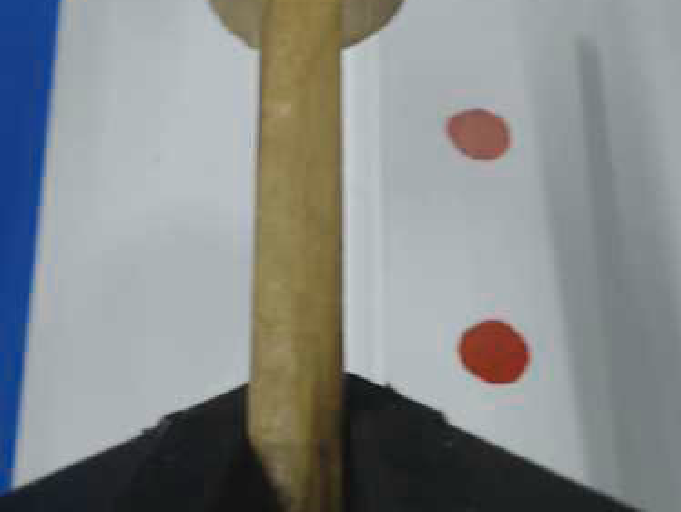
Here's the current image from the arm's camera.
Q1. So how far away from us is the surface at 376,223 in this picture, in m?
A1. about 0.294 meters

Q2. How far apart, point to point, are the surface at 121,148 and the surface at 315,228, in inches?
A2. about 7.4 inches

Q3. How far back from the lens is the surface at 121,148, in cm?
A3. about 31.0 centimeters

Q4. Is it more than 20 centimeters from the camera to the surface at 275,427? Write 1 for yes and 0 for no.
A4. 0

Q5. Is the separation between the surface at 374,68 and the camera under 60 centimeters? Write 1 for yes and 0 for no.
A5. 1

